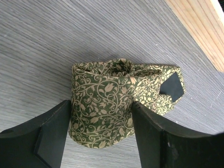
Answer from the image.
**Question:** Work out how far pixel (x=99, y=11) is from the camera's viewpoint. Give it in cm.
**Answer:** 14.3

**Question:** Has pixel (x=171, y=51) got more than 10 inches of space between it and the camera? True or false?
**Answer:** false

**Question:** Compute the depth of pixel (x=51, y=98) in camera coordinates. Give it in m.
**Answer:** 0.151

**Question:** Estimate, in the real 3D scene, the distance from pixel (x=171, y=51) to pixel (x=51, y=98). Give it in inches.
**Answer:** 6.3

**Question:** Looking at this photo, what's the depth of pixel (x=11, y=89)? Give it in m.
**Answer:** 0.130

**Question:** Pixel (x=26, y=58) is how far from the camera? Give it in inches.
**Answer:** 5.0

